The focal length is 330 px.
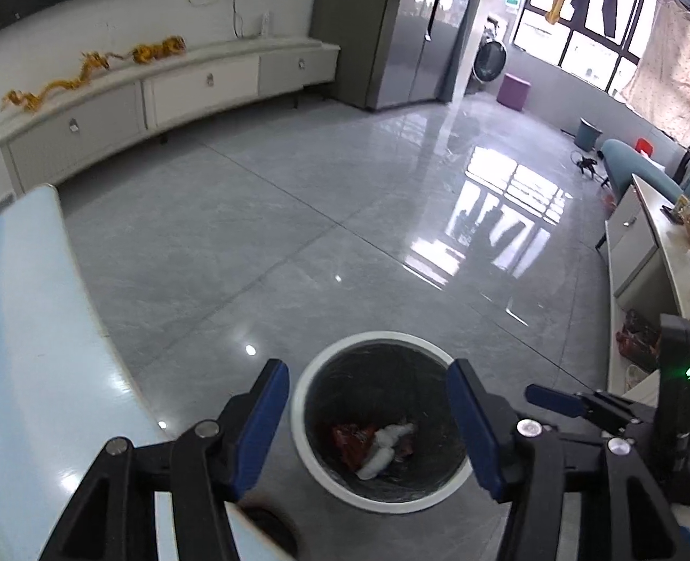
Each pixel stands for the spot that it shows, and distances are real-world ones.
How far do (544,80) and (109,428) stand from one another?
4027mm

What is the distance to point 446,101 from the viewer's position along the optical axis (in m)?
2.28

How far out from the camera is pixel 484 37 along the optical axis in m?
2.13

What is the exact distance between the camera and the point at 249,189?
1.09m

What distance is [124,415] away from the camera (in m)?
0.15

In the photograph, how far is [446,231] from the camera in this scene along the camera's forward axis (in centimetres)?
109.7

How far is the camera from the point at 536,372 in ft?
2.45

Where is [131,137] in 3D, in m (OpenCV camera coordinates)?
(-0.884, -0.575, 1.030)

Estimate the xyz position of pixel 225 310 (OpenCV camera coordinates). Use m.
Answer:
(-0.290, 0.071, 0.753)

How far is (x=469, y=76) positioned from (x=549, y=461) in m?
3.26

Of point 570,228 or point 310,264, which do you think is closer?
point 310,264

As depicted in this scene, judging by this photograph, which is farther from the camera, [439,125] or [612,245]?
[439,125]

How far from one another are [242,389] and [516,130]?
2.78 meters

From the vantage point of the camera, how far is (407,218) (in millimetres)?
1105

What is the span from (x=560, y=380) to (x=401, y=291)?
0.53m

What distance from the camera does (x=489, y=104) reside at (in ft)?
9.09

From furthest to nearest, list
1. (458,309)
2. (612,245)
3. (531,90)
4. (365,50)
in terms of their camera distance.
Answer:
1. (531,90)
2. (365,50)
3. (612,245)
4. (458,309)
